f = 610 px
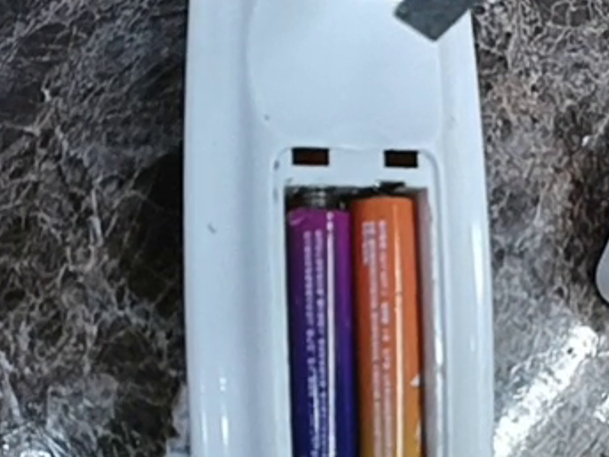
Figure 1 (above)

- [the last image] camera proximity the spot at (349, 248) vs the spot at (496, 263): spot at (349, 248)
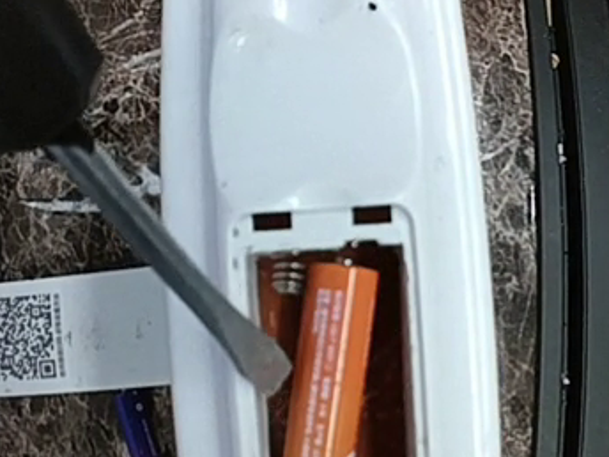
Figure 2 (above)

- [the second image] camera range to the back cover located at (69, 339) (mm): 169
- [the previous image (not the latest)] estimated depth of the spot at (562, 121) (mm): 117
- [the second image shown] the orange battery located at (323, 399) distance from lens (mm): 80
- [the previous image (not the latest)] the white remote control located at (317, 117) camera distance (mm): 88
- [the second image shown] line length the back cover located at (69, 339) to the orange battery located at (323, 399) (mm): 115
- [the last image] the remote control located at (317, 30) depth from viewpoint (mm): 86
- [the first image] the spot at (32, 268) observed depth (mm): 102
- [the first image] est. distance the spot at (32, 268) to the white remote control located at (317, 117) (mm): 58
